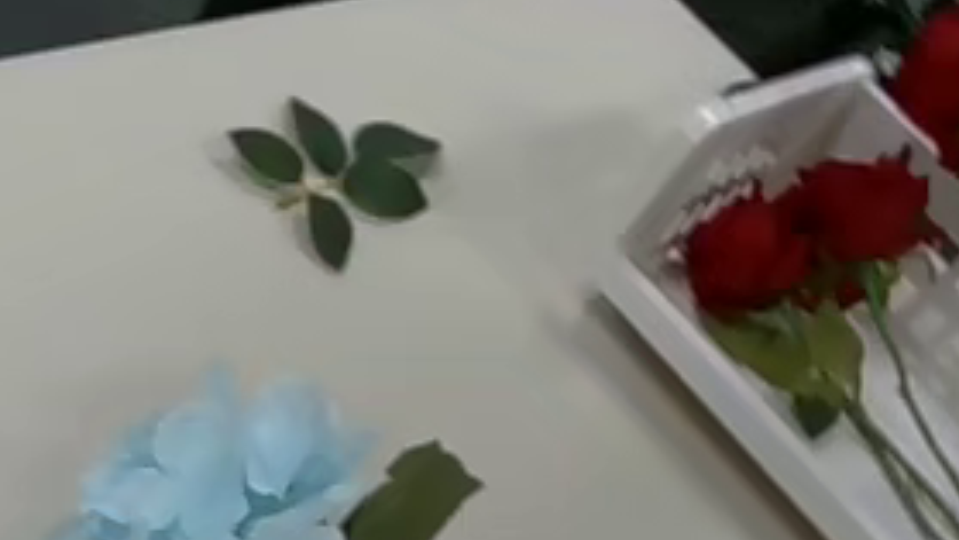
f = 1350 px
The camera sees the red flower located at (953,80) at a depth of 83.0 cm.
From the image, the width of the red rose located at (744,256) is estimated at 6.8 cm.
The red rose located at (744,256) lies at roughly 76.3 cm from the camera.
